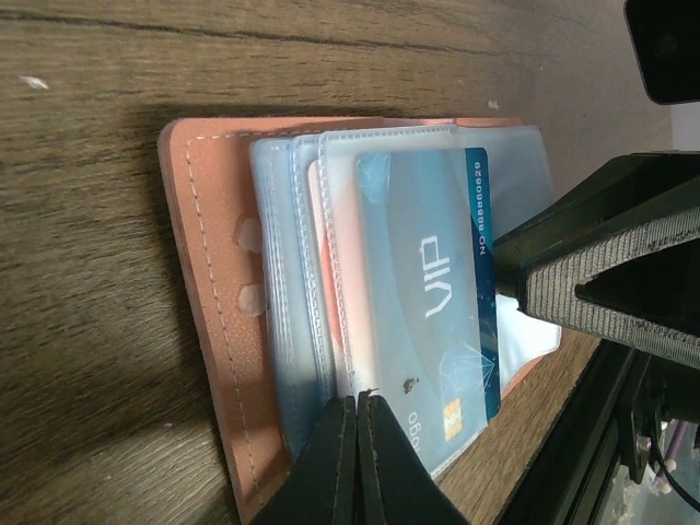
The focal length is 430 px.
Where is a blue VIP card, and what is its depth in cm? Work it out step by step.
Pixel: (423, 197)
Edges: (421, 150), (440, 469)
Size in the image = √((440 - 421)² + (469 - 150)²) = 320 px
Actual size ≈ 8.6 cm
Depth = focal length · actual size / size in the image = 430 · 8.6 / 320 = 11.6 cm
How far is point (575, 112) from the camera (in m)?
0.25
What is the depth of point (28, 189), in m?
0.06
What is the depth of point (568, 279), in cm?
12.2
